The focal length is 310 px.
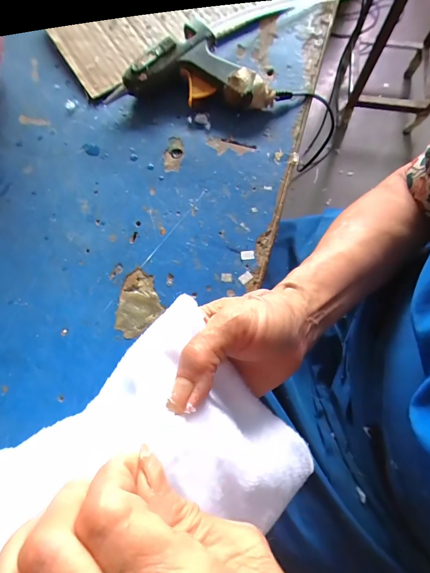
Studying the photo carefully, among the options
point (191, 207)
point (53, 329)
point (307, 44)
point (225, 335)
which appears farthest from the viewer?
point (307, 44)

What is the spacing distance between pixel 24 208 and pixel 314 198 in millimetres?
997

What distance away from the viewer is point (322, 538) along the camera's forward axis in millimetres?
276

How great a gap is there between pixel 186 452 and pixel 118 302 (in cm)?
16.4

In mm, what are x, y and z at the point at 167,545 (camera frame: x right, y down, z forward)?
(-13, 73, 88)

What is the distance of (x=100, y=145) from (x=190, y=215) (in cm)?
12.6

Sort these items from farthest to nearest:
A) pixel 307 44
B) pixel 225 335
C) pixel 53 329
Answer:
pixel 307 44
pixel 53 329
pixel 225 335

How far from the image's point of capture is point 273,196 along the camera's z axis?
30.3cm

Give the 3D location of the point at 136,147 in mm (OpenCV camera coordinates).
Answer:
(-81, -143, 323)

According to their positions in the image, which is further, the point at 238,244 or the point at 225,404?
the point at 238,244

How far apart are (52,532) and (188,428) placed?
0.067 m

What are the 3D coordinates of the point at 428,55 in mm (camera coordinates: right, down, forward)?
(629, -679, 918)

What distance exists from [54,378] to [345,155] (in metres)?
1.090

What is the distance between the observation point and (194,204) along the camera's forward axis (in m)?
0.303

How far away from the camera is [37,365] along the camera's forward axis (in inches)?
10.30

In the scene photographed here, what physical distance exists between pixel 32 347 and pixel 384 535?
1.107 feet

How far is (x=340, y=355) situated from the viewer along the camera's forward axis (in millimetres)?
334

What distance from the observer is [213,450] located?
0.499 feet

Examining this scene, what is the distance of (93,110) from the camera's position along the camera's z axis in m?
0.336

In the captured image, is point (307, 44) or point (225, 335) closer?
point (225, 335)

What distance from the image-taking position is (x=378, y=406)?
10.59 inches

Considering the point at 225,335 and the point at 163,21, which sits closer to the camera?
the point at 225,335

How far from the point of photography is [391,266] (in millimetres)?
274
